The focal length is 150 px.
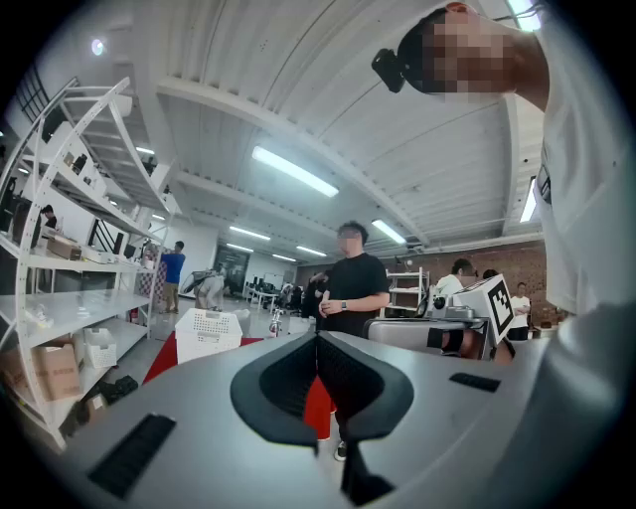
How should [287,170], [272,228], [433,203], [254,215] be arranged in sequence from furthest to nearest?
[272,228], [254,215], [433,203], [287,170]

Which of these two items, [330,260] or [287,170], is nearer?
[287,170]

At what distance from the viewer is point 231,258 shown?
5.396 m

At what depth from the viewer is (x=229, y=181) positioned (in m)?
2.665

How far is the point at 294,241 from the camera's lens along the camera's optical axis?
5.628 meters

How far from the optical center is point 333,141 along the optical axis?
163.0 centimetres

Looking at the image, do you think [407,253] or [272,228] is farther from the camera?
[272,228]

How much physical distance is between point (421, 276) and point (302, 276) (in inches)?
166.93

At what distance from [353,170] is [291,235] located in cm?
368.7

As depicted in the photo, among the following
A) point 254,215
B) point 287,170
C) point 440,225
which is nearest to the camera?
point 287,170

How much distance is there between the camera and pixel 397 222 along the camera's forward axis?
10.775ft

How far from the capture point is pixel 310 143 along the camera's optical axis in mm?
1552

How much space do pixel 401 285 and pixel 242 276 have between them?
18.426 ft

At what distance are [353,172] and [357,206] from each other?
3.677ft

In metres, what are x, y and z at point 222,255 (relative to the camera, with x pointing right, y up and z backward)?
(-3.623, 0.018, -5.223)

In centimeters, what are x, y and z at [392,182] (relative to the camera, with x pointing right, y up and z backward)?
(121.2, 119.3, -212.9)

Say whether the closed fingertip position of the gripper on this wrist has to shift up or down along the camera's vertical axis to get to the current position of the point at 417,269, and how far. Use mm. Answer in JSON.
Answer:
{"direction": "down", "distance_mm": 336}

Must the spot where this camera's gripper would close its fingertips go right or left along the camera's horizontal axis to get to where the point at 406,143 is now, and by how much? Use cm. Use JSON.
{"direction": "right", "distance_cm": 109.3}

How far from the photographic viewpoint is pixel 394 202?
2.549 meters

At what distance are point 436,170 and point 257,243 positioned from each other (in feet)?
18.223

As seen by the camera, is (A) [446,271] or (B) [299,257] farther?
(B) [299,257]

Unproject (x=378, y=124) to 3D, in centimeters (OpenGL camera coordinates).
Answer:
(68.4, 146.8, -128.6)

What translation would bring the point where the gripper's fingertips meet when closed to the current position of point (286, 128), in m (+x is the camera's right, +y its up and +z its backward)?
(-0.344, 1.494, -1.267)

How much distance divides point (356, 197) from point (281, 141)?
5.343 feet

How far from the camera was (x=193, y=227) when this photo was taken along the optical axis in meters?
4.748

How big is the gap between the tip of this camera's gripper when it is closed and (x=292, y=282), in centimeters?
612.0

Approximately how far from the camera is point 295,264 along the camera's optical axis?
6.155 metres
